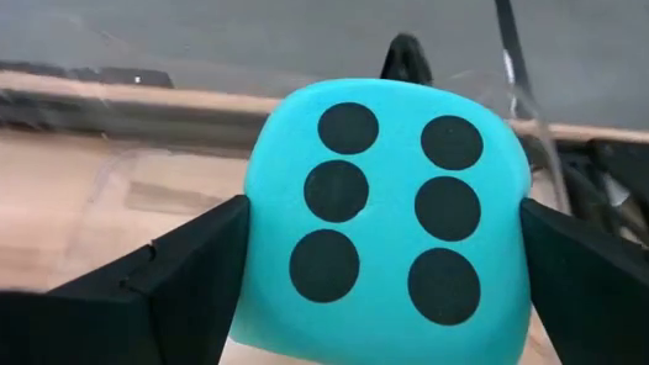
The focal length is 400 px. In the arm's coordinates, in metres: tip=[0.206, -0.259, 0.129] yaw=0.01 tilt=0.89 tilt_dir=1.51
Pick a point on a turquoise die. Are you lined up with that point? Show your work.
Turquoise die: pixel (383, 231)
Spot straight below the gripper: (383, 212)
Gap right in the picture ≈ -0.002 m
Gap up in the picture ≈ -0.008 m
Picture right, in the arm's axes = (cos(yaw), sin(yaw)) = (cos(0.01), sin(0.01)) = (1.000, 0.010)
Picture up, in the arm's axes = (-sin(yaw), cos(yaw)) = (-0.010, 1.000)
Move = gap right * picture right + gap up * picture up = -0.002 * (1.000, 0.010) + (-0.008) * (-0.010, 1.000) = (-0.002, -0.008) m
New position = tip + move = (0.206, -0.259) + (-0.002, -0.008) = (0.204, -0.267) m
Distance to move = sqrt((-0.002)^2 + (-0.008)^2) = 0.008 m
Lined up (within 0.02 m)? 0.008 < 0.02, so yes
